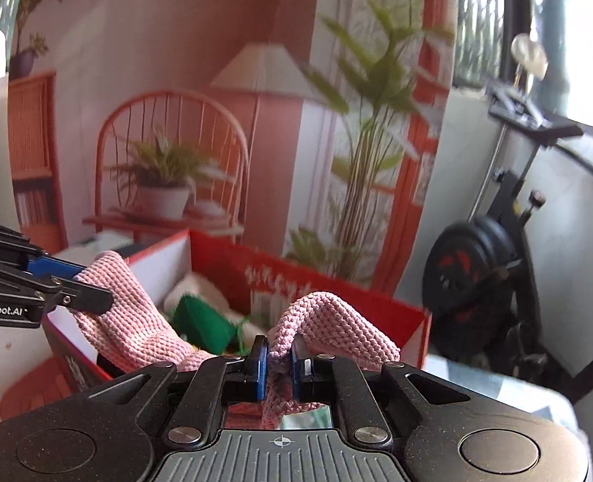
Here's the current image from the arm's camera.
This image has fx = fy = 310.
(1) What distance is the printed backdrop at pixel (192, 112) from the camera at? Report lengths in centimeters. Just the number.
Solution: 69.4
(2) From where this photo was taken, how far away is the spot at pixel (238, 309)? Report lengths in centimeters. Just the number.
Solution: 39.4
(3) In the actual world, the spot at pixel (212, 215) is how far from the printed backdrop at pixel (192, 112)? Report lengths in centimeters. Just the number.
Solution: 27.9
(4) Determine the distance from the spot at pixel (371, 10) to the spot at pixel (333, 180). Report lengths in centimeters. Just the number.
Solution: 47.2
